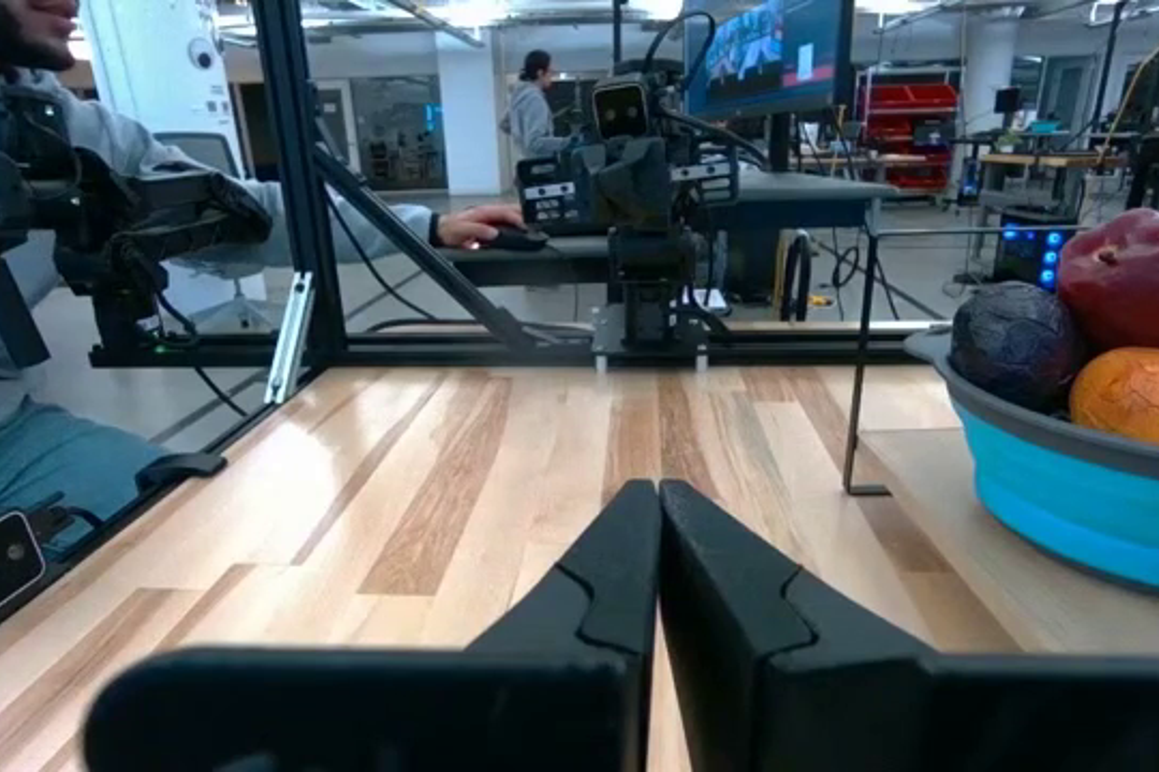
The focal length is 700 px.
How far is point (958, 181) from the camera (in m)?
4.32
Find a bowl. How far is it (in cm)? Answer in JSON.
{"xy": [1155, 513], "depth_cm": 27.5}
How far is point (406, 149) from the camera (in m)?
4.30
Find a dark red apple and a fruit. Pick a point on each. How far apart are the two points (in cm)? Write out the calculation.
Dark red apple: at (1145, 292), depth: about 30.2 cm
Fruit: at (1016, 354), depth: about 31.8 cm
Offset in the image plane: about 5.4 cm
Depth offset = 31.8 - 30.2 = 1.6 cm
Total distance = sqrt(offset in the image plane^2 + depth offset^2) = sqrt(5.4^2 + 1.6^2) = 5.6 cm
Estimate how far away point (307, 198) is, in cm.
72.2
